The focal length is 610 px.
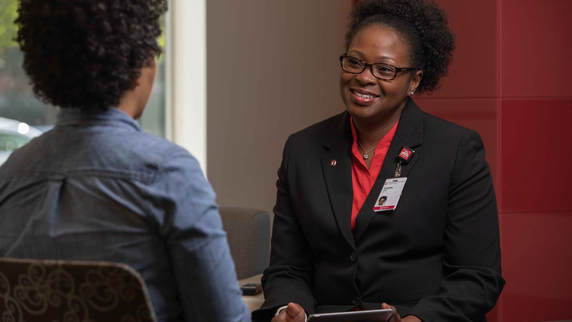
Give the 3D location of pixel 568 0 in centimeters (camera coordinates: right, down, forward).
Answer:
(144, -82, 310)

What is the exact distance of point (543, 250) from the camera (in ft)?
10.3

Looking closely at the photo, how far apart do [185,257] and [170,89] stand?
360 centimetres

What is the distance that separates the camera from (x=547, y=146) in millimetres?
3107

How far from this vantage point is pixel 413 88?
222 centimetres

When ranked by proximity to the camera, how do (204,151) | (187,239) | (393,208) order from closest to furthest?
(187,239) < (393,208) < (204,151)

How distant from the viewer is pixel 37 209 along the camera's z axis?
3.55ft

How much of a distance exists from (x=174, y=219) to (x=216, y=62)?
10.6 ft

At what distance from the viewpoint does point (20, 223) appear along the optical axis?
1103 mm

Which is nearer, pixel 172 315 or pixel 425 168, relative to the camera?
pixel 172 315

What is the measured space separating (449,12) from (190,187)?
8.05 feet

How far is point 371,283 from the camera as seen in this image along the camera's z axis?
196cm

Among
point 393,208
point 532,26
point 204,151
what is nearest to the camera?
point 393,208

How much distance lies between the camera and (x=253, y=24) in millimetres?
4191

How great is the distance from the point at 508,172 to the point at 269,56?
6.20ft

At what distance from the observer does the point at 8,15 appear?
12.9 ft

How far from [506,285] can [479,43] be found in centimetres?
123

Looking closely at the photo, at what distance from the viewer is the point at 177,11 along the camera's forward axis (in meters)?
4.30

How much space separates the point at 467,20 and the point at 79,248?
2563 mm

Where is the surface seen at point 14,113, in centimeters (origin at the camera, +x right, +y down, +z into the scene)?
(-183, -32, 409)

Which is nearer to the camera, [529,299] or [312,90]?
[529,299]

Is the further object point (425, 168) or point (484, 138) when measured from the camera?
point (484, 138)

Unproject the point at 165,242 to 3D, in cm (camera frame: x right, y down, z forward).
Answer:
(-21, 14, 106)
